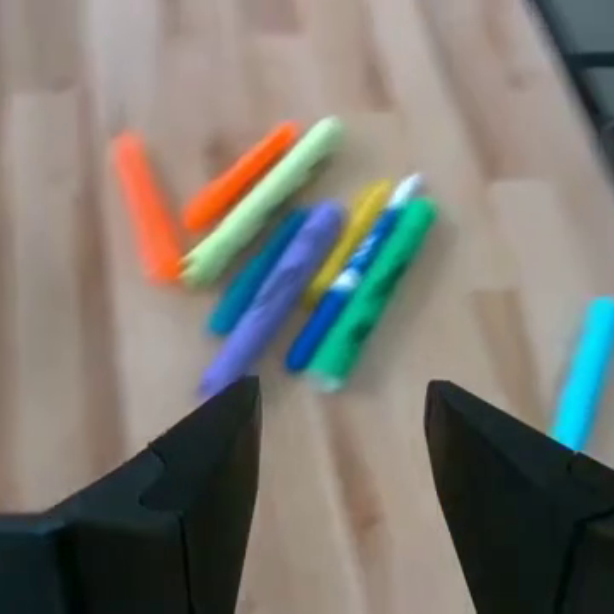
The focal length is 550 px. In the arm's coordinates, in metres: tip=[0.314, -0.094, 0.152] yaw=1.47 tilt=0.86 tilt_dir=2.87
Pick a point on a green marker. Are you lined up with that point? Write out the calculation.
Green marker: at (343, 343)
Going straight down, the gripper lands at: (264, 517)
Offset right in the picture ≈ 0.033 m
Offset up in the picture ≈ 0.076 m
Picture right, in the arm's axes = (cos(yaw), sin(yaw)) = (cos(1.47), sin(1.47)) = (0.101, 0.995)
Picture up, in the arm's axes = (-sin(yaw), cos(yaw)) = (-0.995, 0.101)
Move = offset right × picture right + offset up × picture up = 0.033 × (0.101, 0.995) + 0.076 × (-0.995, 0.101) = (-0.072, 0.041) m
New position = tip + move = (0.314, -0.094) + (-0.072, 0.041) = (0.242, -0.053) m
Length of the move = √((-0.072)² + 0.041²) = 0.083 m
Lined up (within 0.02 m)? 0.083 ≥ 0.02, so no
